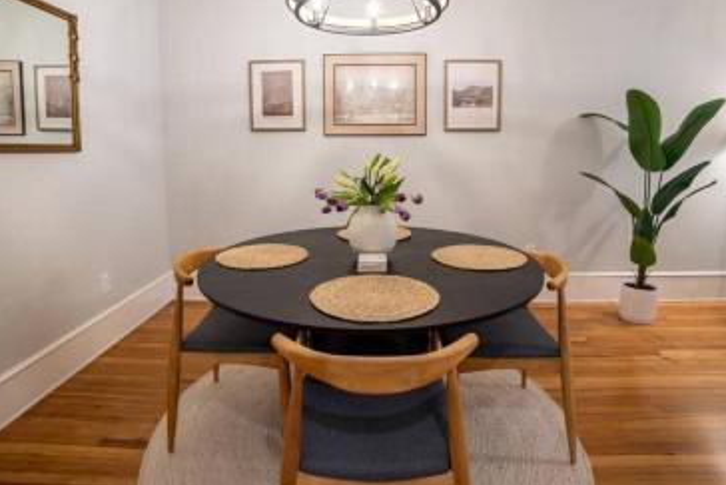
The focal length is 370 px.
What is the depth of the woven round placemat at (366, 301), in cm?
114.0
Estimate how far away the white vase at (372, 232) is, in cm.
144.1
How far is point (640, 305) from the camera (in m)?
2.539
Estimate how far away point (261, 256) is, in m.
1.535
